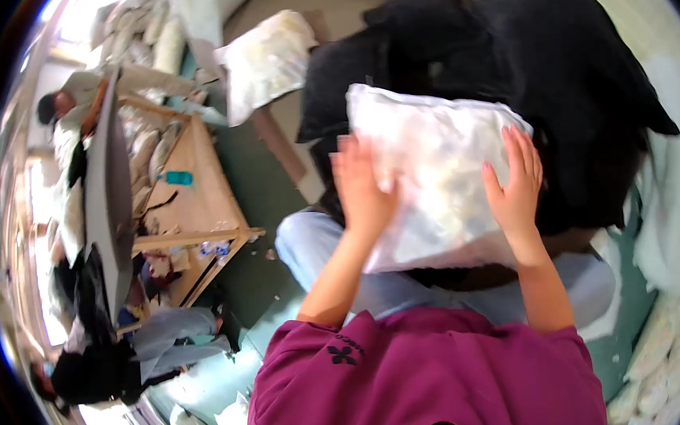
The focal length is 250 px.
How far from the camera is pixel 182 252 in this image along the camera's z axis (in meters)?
1.201

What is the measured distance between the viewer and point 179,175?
1167 mm

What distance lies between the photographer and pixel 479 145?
351 millimetres

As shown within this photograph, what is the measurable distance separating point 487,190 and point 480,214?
71mm

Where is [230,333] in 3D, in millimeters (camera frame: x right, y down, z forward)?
(-749, 789, 1367)

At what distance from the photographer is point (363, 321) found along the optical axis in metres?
0.368

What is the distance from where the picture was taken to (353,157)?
354 millimetres

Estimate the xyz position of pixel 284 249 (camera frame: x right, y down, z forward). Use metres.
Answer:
(-0.131, 0.087, 0.562)

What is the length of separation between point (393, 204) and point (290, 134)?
19.90 inches

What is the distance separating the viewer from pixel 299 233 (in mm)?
536

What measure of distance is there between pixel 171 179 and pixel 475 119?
1414mm

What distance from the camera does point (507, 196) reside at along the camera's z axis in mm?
276

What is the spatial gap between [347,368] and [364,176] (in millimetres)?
257

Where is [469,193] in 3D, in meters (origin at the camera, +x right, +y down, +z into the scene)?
(0.208, -0.033, 0.355)

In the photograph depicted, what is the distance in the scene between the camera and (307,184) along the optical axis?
732 mm

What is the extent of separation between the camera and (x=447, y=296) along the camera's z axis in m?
0.493
